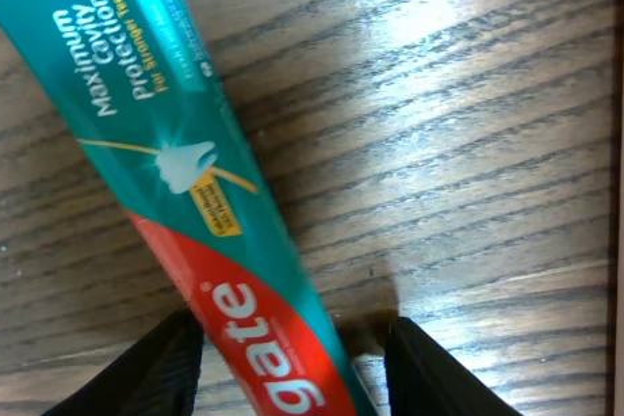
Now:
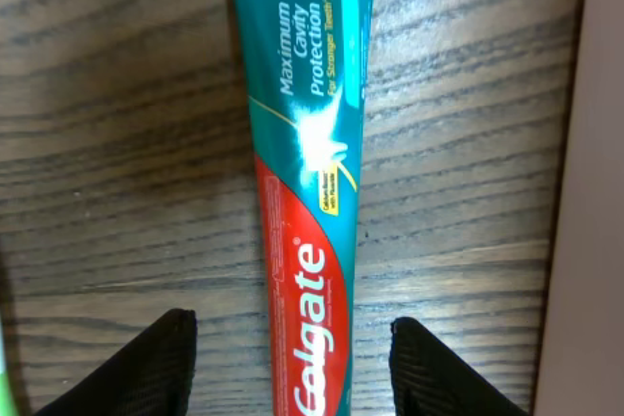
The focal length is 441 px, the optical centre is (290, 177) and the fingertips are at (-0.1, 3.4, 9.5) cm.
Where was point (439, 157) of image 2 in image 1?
[454, 165]
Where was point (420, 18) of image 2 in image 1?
out of view
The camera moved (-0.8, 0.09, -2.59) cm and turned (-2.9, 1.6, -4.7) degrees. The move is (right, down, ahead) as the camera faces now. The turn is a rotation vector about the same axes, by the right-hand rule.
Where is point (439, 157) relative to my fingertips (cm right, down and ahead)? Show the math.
In image 1: (454, 165)
Lens distortion: small
With the camera's turn undone = (454, 165) rotated by (2.9, -1.6, 4.7) degrees = (442, 156)
Disparity in x = 442 − 439 = 3 px, too small to triangulate
Depth by eye ≈ 11.9 cm
Right of the camera = (x − centre x) × depth / focal length = (439 − 290) × 11.9 / 441 = 4.0 cm
Down from the camera = (y − centre y) × depth / focal length = (157 − 177) × 11.9 / 441 = -0.5 cm
Offset = (right, down, depth) − fingertips = (4.0, -0.5, 11.9) − (-0.1, 3.4, 9.5) = (4.1, -3.9, 2.4) cm
Between the fingers? no
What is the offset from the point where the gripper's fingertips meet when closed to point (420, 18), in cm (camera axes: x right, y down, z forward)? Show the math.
In image 1: out of view, so can't triangulate
Depth by eye ≈ 10.6 cm
Right of the camera = (x − centre x) × depth / focal length = (420 − 290) × 10.6 / 441 = 3.1 cm
Down from the camera = (y − centre y) × depth / focal length = (18 − 177) × 10.6 / 441 = -3.8 cm
Offset = (right, down, depth) − fingertips = (3.1, -3.8, 10.6) − (-0.1, 3.4, 9.5) = (3.2, -7.2, 1.1) cm
Between the fingers? no
